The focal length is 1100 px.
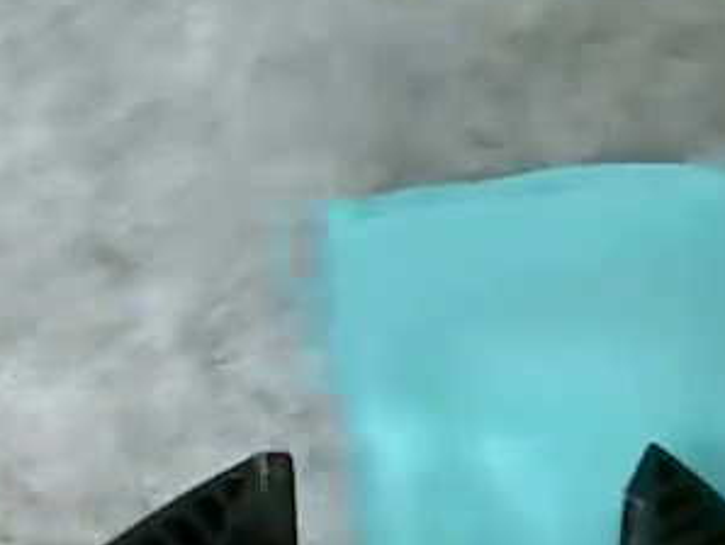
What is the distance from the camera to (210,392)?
15.6 cm

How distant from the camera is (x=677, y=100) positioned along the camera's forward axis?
0.150m

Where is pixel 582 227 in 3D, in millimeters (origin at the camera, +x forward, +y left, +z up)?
(150, -30, 6)

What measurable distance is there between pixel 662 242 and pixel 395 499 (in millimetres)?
52

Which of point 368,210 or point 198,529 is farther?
point 368,210

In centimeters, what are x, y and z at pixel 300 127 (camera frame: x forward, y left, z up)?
(15.1, 0.8, 2.0)

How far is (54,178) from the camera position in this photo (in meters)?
0.150

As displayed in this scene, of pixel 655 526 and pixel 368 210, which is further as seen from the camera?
pixel 368 210

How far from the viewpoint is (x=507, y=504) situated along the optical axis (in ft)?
0.502

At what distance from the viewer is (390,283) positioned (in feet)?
0.508

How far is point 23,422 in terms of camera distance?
0.514 feet

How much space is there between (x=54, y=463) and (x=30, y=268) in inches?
1.14

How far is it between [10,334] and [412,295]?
5.6cm

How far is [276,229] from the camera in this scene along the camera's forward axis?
0.506 ft

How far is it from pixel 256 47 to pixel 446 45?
0.083 feet

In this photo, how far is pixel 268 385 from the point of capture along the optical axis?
0.157 m

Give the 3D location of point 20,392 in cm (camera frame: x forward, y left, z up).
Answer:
(15.6, 4.8, -1.7)

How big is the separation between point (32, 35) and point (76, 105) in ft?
0.035

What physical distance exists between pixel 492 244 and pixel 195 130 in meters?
0.043

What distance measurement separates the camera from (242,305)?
15.5 cm
